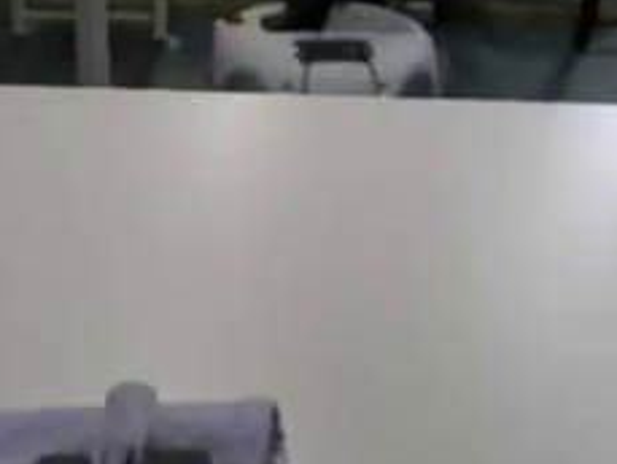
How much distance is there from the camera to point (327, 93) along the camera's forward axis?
2186mm

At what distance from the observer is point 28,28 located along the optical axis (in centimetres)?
310.6

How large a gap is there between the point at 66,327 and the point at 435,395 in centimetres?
14.5

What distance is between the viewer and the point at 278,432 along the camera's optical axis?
0.296 m

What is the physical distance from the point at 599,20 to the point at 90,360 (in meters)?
3.302

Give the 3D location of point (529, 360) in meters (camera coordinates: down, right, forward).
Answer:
(0.050, 0.082, 0.357)

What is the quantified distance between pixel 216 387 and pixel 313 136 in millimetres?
230

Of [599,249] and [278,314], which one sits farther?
[599,249]

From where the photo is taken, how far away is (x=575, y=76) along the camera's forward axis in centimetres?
294.0

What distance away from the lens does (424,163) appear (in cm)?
50.1

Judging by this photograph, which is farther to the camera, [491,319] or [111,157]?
[111,157]

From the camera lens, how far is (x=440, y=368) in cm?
34.9

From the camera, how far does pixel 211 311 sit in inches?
14.51

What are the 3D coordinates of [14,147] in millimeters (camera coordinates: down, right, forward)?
(-49, -165, 490)

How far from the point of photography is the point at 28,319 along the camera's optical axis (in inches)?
13.87

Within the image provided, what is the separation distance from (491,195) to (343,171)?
0.074 m

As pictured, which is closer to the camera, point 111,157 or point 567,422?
point 567,422
